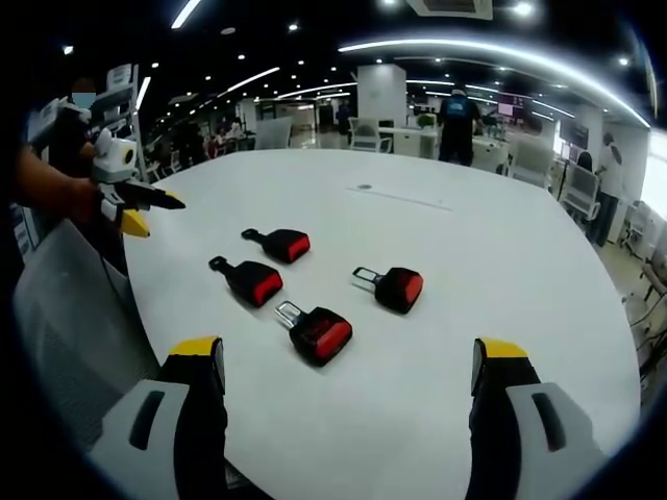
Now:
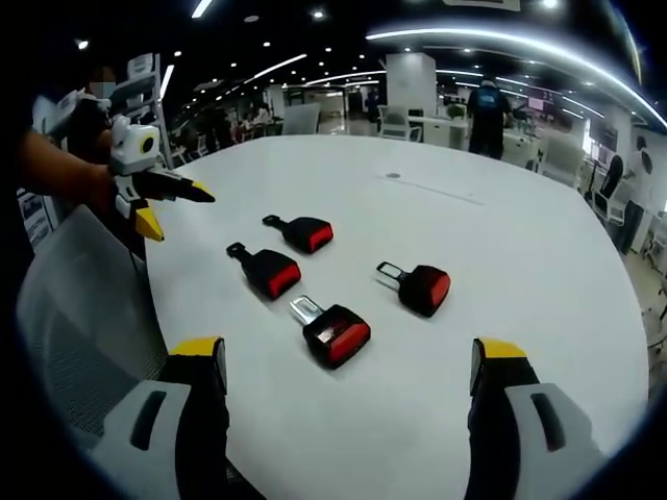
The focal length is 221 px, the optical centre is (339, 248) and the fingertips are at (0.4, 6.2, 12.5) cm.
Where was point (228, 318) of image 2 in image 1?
[216, 325]
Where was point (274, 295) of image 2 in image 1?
[259, 302]
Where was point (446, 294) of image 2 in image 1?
[419, 292]
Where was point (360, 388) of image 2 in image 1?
[346, 384]
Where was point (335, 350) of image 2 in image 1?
[321, 348]
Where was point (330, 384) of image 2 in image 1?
[318, 382]
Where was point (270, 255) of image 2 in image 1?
[252, 266]
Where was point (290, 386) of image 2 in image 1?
[280, 386]
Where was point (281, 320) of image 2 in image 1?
[267, 325]
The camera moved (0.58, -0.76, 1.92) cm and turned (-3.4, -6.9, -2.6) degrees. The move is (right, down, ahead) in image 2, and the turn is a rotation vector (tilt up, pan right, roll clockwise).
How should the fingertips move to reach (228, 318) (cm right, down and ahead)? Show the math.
In image 1: (216, 325)
Lens distortion: too large to triangulate
Estimated depth ≈ 23.6 cm
Right of the camera ≈ -13.5 cm
Down from the camera ≈ 8.6 cm
Offset = (right, down, depth) - fingertips = (-13.5, 8.6, 23.6) - (0.4, 6.2, 12.5) = (-13.9, 2.4, 11.1) cm
Between the fingers? no
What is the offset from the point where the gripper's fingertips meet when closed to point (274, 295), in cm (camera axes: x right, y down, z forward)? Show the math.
In image 1: (259, 302)
Lens distortion: too large to triangulate
Estimated depth ≈ 25.3 cm
Right of the camera ≈ -7.8 cm
Down from the camera ≈ 5.7 cm
Offset = (right, down, depth) - fingertips = (-7.8, 5.7, 25.3) - (0.4, 6.2, 12.5) = (-8.2, -0.5, 12.8) cm
Between the fingers? no
